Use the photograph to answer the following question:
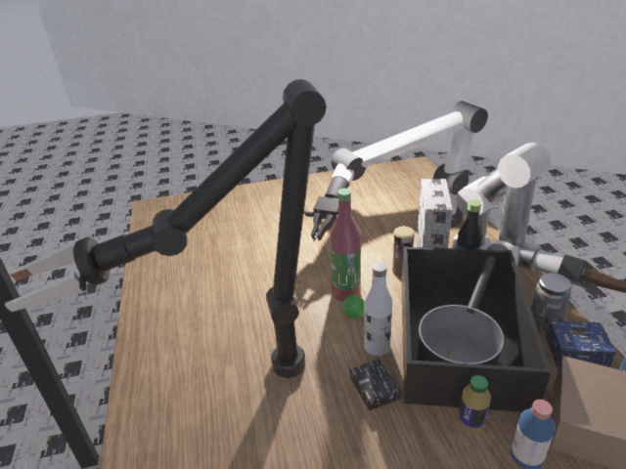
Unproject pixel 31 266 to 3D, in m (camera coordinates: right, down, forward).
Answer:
(-0.484, 0.055, 0.873)

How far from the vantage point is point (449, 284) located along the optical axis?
1.312 m

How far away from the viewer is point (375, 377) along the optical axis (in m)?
1.053

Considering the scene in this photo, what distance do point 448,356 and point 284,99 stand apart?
0.668m

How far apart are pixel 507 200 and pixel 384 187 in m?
0.587

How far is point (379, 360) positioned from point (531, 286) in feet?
1.608

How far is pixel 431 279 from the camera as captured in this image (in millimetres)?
1310

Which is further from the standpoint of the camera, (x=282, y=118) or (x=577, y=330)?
(x=577, y=330)

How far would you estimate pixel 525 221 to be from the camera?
124.2cm

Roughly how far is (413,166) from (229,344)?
1.040 m

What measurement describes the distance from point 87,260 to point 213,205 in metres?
0.220

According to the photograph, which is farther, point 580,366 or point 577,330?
point 577,330

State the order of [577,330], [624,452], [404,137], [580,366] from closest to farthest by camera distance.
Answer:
[624,452] < [580,366] < [577,330] < [404,137]

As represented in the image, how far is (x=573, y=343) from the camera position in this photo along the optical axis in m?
1.071

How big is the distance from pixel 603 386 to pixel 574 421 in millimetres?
111

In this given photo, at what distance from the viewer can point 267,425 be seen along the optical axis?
1004mm

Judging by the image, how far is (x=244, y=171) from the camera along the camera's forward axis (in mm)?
821

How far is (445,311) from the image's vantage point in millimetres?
1126

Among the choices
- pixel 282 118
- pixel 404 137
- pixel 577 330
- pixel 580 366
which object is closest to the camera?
pixel 282 118

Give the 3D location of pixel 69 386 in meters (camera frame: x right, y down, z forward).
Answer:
(-1.074, 0.672, 2.239)

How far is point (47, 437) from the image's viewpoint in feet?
6.661

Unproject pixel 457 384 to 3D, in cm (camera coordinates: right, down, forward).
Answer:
(27.8, 29.0, 97.8)

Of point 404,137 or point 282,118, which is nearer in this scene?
point 282,118
